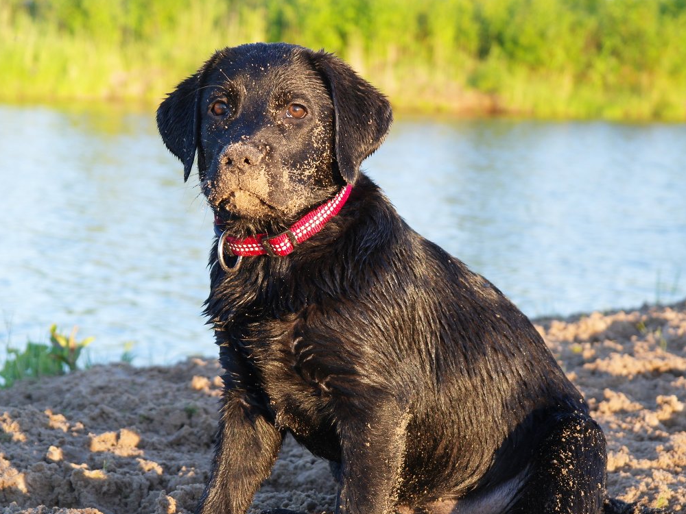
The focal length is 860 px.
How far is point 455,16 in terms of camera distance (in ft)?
109

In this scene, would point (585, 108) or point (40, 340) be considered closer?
point (40, 340)

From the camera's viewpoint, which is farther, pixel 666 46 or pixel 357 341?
pixel 666 46

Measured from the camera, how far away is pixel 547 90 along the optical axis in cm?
3134

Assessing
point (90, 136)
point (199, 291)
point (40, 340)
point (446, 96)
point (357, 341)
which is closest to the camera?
point (357, 341)

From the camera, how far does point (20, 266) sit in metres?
8.71

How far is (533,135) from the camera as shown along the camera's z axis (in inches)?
911

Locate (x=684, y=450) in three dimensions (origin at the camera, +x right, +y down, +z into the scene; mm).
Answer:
(1722, 976, 4403)

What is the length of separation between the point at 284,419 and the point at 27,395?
2.60m

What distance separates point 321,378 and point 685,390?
292cm

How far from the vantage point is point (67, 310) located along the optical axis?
7625 mm

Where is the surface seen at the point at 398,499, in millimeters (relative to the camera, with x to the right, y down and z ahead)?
(230, 1011, 3615)

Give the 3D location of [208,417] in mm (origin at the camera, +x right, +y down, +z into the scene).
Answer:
(-757, 899, 4836)

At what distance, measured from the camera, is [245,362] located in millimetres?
3365

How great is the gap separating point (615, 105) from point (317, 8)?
11.4 m

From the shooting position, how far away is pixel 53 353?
5.97 metres

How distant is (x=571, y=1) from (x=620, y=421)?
125 ft

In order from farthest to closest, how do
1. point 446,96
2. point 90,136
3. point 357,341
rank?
point 446,96
point 90,136
point 357,341

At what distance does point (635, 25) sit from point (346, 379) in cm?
3467

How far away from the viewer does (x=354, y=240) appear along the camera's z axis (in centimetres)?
339

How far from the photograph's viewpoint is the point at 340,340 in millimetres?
3173

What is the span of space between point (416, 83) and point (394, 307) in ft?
90.1

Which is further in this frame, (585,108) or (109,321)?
(585,108)
